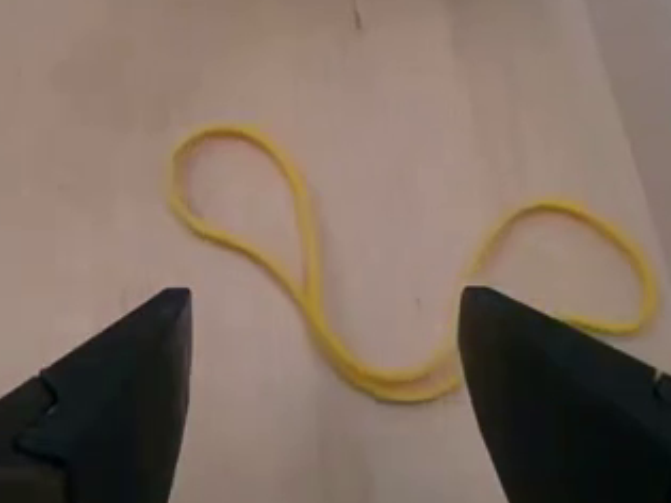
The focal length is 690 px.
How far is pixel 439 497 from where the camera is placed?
0.147m

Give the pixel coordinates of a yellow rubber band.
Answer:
(397, 386)

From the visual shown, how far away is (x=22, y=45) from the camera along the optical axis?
16.0cm

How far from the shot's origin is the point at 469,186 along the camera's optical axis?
0.585ft

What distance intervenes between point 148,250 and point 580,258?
0.347 feet

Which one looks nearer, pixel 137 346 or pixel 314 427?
pixel 137 346

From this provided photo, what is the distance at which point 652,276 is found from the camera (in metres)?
0.182

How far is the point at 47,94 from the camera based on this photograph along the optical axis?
15.7 centimetres

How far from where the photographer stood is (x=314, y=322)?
0.502ft

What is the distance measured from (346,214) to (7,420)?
110 millimetres

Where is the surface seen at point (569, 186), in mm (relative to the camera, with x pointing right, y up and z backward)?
(61, 17, -187)

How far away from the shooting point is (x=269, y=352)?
149mm

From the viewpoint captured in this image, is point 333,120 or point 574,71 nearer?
point 333,120

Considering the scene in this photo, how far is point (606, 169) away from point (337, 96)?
75mm

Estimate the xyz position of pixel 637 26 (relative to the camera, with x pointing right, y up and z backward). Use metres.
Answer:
(0.092, 0.069, -0.217)

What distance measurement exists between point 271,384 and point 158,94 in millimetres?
75

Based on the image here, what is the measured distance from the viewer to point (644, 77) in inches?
8.23
